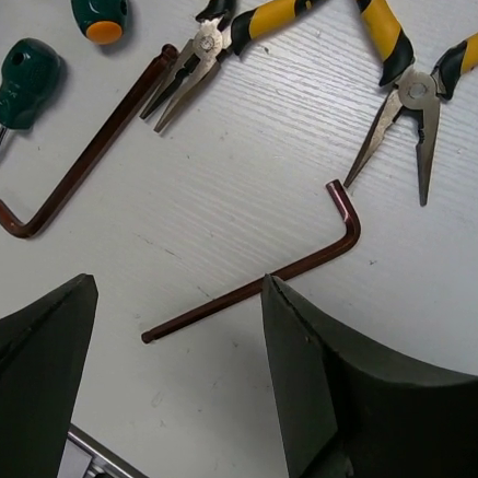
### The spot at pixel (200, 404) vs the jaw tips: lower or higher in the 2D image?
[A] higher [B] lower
B

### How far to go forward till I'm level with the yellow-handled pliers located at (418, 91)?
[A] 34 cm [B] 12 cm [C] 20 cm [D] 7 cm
B

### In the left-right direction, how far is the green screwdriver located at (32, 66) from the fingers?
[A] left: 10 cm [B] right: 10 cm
A

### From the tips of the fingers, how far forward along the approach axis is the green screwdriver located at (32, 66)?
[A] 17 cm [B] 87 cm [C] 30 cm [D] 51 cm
A

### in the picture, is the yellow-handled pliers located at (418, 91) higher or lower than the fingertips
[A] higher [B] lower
A

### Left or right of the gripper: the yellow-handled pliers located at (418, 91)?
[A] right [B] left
A

